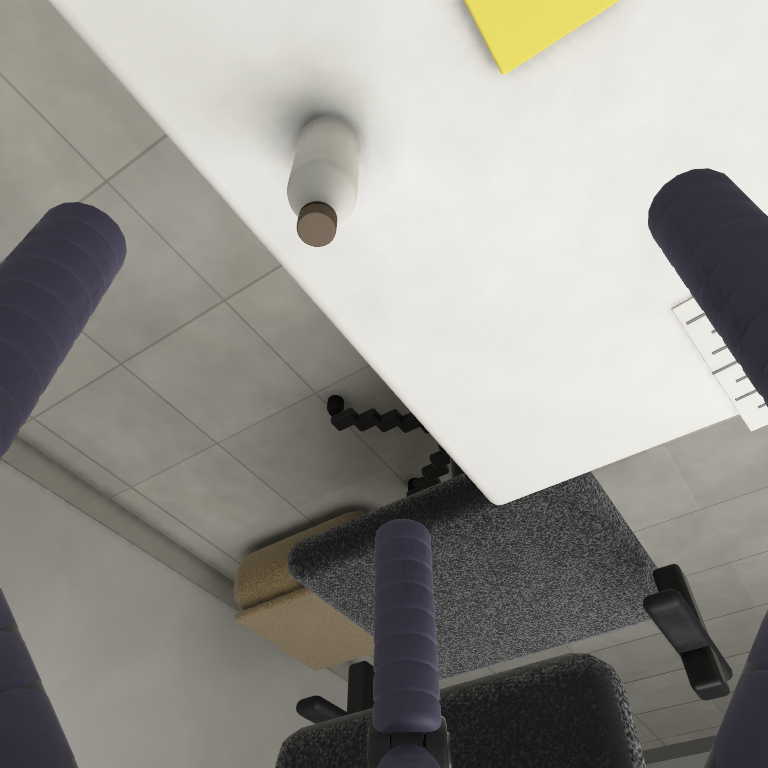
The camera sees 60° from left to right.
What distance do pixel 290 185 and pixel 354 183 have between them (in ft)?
0.146

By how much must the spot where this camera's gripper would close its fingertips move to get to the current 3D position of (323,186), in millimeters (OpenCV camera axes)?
(-42, -127, 313)

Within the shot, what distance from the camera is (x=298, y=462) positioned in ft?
6.267

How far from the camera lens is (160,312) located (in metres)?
1.558

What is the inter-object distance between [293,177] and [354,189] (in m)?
0.043

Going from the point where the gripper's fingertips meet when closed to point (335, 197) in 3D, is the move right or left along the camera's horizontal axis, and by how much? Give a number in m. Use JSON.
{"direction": "left", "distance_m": 0.034}

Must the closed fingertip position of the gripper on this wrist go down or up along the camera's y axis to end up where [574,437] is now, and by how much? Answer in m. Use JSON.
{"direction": "down", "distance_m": 0.068}

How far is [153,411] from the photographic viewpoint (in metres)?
1.774

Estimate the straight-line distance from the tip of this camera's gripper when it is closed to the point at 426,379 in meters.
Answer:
0.571

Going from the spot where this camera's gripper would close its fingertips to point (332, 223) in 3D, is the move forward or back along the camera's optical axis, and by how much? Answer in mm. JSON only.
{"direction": "forward", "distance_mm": 296}

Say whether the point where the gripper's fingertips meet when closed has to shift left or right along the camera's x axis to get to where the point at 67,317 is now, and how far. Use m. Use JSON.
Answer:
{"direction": "left", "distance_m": 0.046}

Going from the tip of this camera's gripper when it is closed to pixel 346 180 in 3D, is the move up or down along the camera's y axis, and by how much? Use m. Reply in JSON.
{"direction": "up", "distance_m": 0.134}

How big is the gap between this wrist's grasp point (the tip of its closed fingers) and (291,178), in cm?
36.0

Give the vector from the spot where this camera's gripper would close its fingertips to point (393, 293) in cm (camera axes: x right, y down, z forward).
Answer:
(0.8, -8.0, 49.7)

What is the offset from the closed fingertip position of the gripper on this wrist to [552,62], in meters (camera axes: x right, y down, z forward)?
(0.124, -0.233, 0.361)

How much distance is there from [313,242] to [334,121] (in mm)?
131

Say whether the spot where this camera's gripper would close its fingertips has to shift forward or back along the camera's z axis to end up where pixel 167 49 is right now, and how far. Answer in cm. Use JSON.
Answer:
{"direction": "forward", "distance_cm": 35.5}

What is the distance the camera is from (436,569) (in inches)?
49.61

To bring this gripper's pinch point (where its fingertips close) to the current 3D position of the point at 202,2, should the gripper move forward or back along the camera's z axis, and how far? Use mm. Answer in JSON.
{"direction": "forward", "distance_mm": 335}

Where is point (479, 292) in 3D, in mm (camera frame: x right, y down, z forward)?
(91, -87, 626)
